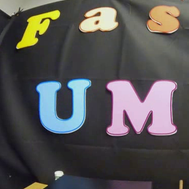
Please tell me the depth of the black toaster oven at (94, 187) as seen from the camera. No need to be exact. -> Approximately 43cm.
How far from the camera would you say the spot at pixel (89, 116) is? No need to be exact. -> Approximately 88cm.
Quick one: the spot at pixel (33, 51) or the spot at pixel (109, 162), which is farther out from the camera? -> It's the spot at pixel (33, 51).
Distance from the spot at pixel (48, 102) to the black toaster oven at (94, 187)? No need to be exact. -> Approximately 64cm.
